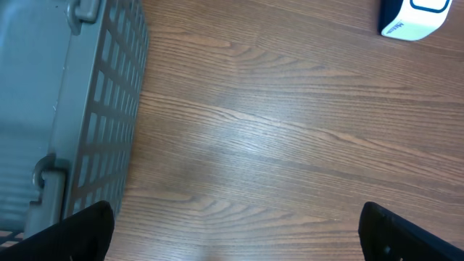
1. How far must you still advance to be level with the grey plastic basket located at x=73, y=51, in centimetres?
Around 10.9 centimetres to go.
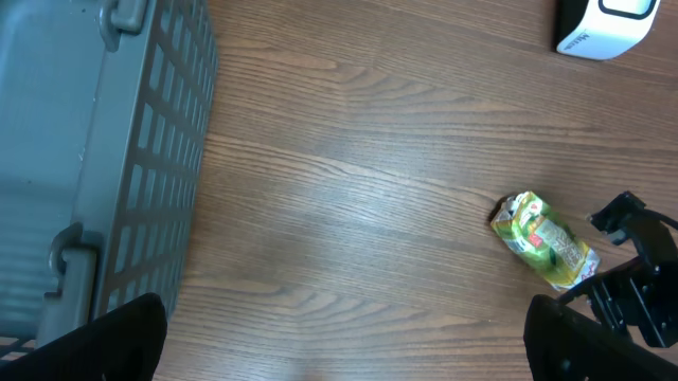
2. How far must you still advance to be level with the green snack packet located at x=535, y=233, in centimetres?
Around 27.2 centimetres to go.
